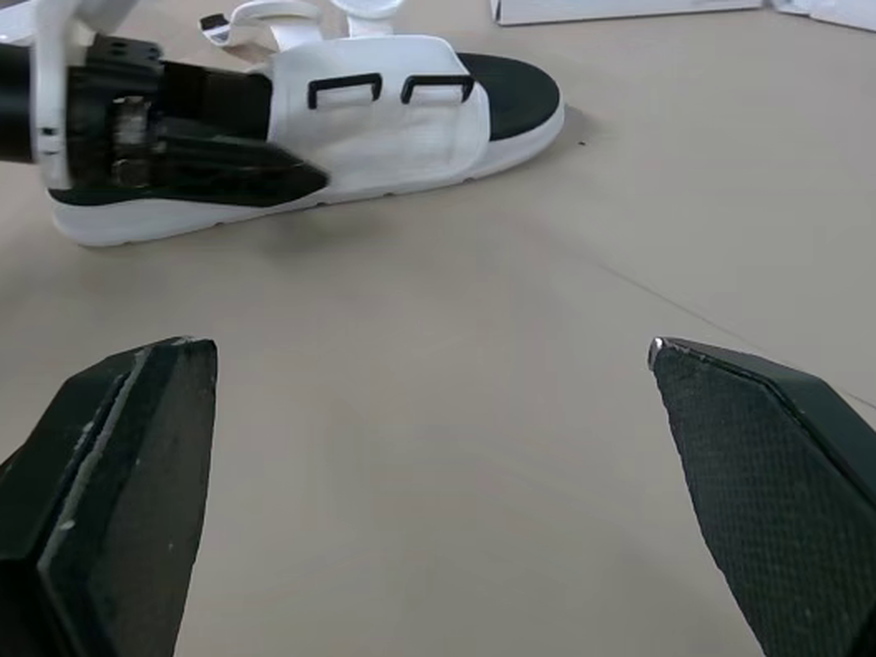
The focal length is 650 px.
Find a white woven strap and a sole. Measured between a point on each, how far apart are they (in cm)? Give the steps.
White woven strap: pixel (387, 113), depth ≈ 29.3 cm
Sole: pixel (131, 221), depth ≈ 29.4 cm
Offset across the image ≈ 12.5 cm
Depth offset = 29.4 - 29.3 = 0.1 cm
Total distance = sqrt(offset across the image^2 + depth offset^2) = sqrt(12.5^2 + 0.1^2) = 12.5 cm
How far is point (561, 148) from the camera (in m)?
0.326
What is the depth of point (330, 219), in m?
0.295
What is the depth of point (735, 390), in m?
0.079
